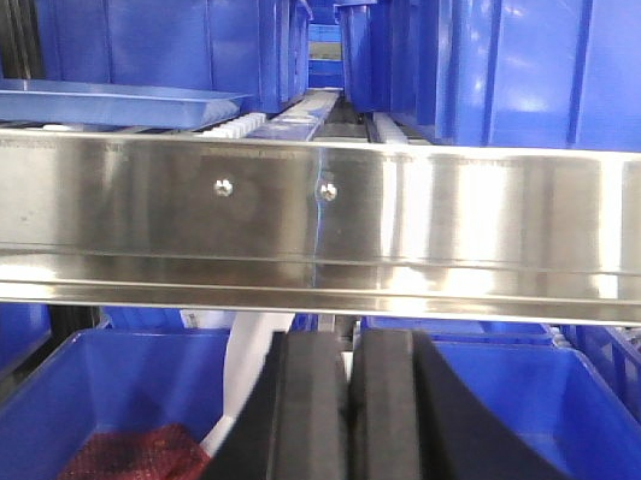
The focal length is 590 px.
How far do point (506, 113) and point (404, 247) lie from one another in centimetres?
13.4

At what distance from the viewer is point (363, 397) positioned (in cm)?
9.4

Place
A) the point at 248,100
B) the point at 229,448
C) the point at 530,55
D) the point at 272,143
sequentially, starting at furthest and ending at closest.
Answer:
the point at 248,100
the point at 530,55
the point at 272,143
the point at 229,448

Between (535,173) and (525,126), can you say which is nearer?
(535,173)

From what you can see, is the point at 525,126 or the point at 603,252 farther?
the point at 525,126

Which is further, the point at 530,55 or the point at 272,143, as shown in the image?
the point at 530,55

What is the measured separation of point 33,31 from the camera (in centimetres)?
79.5

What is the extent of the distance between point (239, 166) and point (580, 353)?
0.767 metres

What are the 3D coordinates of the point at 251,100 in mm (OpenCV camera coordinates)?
(-93, -188, 787)

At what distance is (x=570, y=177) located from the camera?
1.026 feet

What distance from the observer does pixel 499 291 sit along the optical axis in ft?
1.111

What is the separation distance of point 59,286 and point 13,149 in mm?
81

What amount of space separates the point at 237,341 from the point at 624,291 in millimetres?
542

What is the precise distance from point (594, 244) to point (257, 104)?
21.84 inches

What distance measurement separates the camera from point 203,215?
330 mm

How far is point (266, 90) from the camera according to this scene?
783 millimetres

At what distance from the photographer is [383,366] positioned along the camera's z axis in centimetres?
10.0

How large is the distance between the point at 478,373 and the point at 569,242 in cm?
68.9

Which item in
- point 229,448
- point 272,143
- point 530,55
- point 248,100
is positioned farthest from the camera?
point 248,100

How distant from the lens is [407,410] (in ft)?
0.298

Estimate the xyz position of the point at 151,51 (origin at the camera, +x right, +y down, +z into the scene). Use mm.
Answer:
(-222, -249, 773)

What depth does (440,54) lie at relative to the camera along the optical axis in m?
0.398

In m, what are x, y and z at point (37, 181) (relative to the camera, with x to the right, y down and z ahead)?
(-0.152, -0.032, 0.324)
